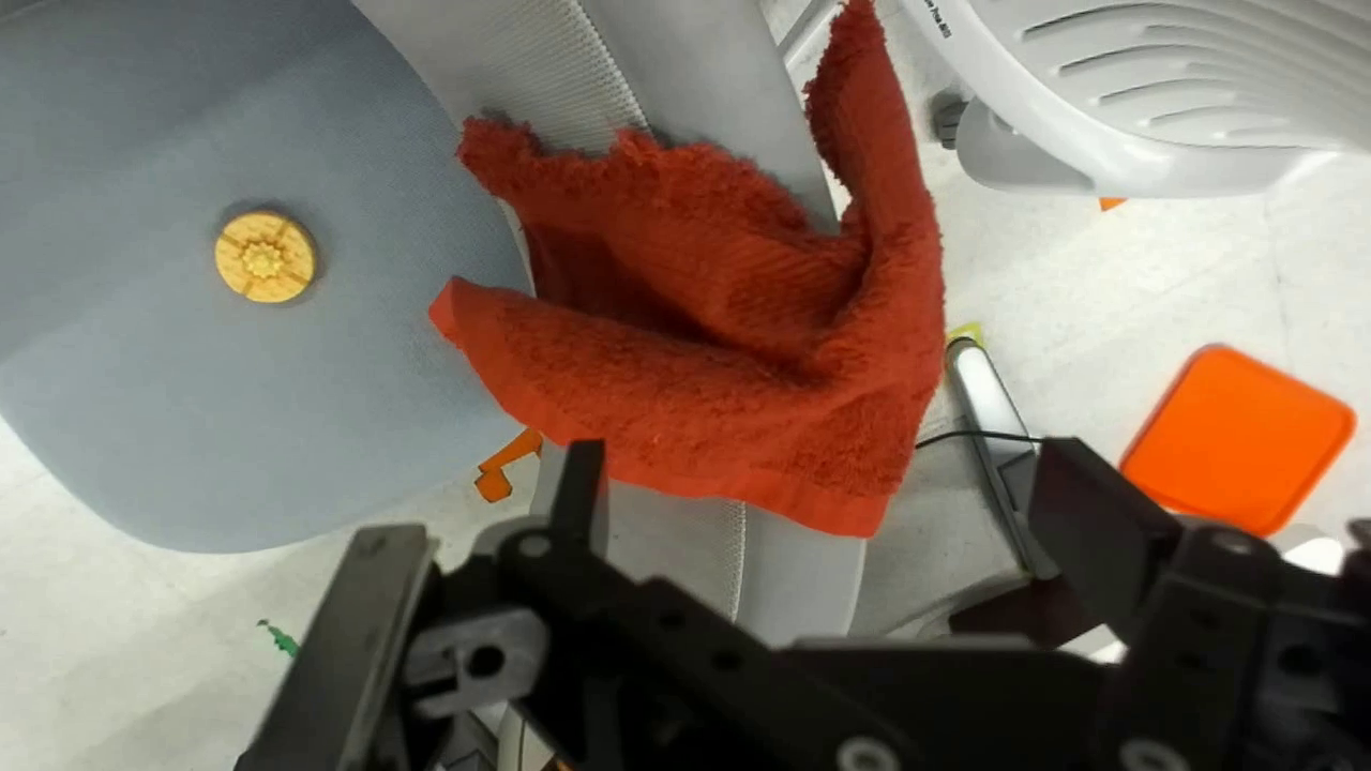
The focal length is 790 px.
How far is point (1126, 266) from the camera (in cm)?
122.6
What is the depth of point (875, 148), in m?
0.256
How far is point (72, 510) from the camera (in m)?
1.166
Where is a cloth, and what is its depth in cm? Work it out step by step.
Pixel: (727, 363)
Opposite edges: (486, 385), (939, 244)
Apparent size = √((939 − 486)² + (385 − 244)²) = 474 px
Actual size ≈ 16.0 cm
Depth = focal length × actual size ÷ apparent size = 790 × 16.0 ÷ 474 = 26.7 cm
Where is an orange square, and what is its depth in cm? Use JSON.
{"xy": [1237, 440], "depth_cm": 136.9}
